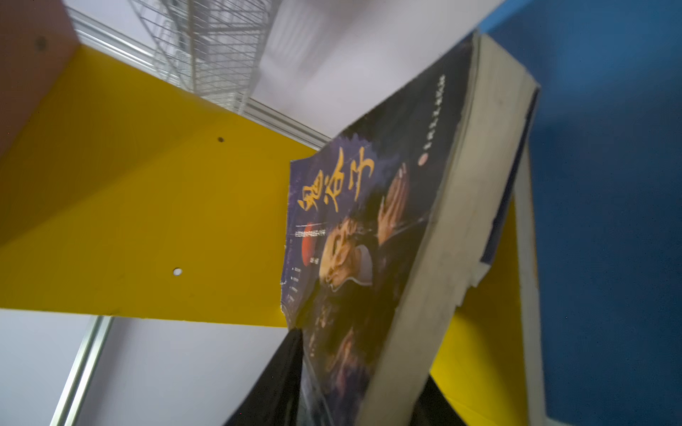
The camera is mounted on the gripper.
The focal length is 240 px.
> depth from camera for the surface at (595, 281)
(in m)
Its depth is about 0.082m.
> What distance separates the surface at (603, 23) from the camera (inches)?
Approximately 3.7in.
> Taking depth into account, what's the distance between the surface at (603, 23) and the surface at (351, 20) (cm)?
About 30.2cm.
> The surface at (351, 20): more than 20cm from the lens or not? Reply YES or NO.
YES
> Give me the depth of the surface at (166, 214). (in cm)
21.0cm.
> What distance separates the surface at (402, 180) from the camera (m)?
About 0.084m.
